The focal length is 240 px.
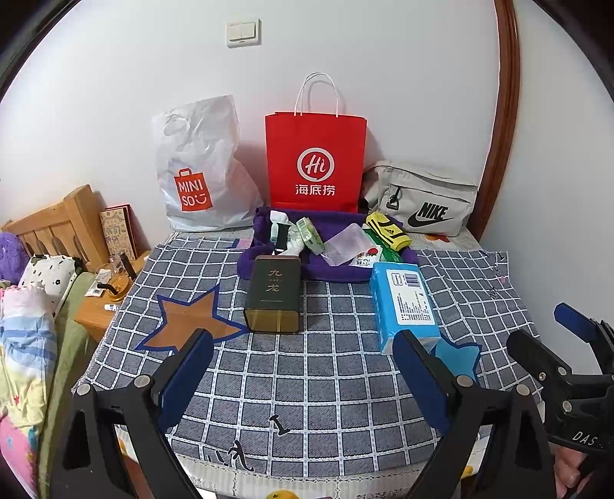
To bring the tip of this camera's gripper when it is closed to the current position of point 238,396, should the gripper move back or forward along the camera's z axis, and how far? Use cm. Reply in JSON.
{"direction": "forward", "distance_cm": 14.5}

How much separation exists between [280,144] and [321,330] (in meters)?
0.40

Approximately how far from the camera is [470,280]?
461mm

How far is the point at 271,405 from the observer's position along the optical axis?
0.884 feet

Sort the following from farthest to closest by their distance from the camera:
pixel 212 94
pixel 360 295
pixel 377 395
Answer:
1. pixel 212 94
2. pixel 360 295
3. pixel 377 395

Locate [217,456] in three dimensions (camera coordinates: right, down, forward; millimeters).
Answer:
(-104, 230, 203)

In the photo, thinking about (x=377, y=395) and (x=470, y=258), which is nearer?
(x=377, y=395)

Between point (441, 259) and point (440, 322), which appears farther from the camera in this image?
point (441, 259)

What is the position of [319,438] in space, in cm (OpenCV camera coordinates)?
(2.0, 21.4, 23.7)

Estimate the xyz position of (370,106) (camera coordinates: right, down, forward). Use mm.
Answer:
(179, -432, 509)

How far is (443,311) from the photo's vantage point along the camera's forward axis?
392 millimetres

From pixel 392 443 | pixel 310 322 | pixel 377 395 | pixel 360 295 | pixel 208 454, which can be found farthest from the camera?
pixel 360 295

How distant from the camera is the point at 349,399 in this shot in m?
0.28

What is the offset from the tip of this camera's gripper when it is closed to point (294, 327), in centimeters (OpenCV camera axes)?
(-1.3, 5.8, 21.9)

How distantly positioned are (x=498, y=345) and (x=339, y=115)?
0.61 m

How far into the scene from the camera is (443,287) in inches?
16.80

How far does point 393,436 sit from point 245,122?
2.417 ft

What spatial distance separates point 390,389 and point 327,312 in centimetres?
16.6

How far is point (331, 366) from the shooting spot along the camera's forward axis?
0.32 m

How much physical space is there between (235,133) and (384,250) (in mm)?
401

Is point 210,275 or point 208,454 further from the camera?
point 210,275

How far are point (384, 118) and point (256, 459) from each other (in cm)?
76.6

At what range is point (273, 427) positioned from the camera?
24.6 centimetres

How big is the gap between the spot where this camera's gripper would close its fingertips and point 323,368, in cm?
21.8

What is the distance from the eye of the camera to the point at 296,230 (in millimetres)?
528

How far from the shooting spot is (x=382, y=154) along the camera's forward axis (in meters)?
0.60

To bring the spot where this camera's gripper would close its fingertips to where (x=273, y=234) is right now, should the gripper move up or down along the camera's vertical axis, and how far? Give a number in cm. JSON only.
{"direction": "up", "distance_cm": 10.5}
